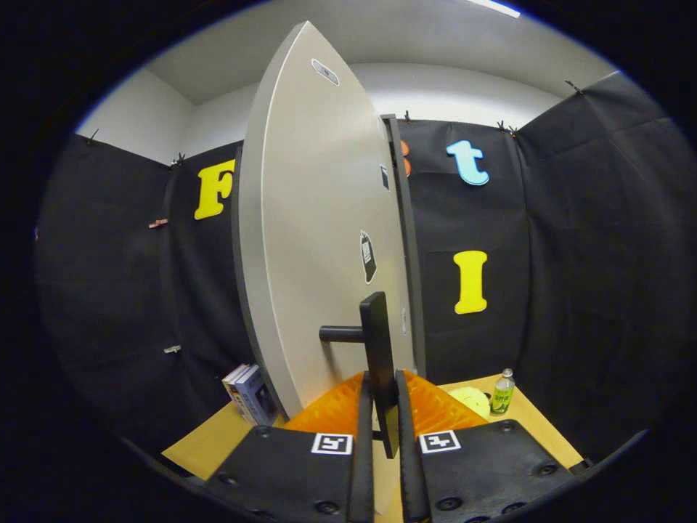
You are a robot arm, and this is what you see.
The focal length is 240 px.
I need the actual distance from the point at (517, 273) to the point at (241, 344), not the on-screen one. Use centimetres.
130.3
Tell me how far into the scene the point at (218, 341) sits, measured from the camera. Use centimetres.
86.3
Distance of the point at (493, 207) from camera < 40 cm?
no
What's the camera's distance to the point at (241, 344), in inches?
33.8
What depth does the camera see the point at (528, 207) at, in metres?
0.939
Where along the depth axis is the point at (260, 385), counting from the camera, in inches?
23.4
